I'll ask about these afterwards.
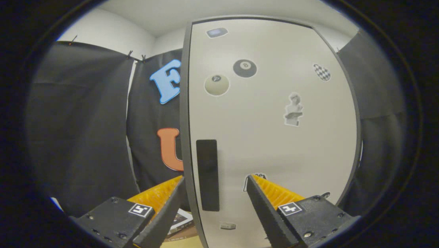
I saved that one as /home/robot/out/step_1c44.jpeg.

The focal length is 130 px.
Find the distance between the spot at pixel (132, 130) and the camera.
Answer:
Approximately 0.806 metres.
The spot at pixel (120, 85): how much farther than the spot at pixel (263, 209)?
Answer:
Approximately 0.673 metres.
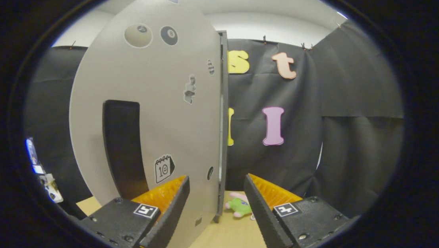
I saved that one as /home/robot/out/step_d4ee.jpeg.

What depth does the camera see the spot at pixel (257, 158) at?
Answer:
Approximately 0.918 metres.
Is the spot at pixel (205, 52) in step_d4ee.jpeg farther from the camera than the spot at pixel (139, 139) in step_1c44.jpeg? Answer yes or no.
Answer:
No.
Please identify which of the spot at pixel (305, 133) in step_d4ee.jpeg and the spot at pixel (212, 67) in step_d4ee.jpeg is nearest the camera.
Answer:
The spot at pixel (212, 67) in step_d4ee.jpeg.
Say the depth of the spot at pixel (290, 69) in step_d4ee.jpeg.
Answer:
Approximately 0.824 metres.
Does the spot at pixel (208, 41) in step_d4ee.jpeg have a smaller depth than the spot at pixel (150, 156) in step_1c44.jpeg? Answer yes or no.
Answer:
Yes.
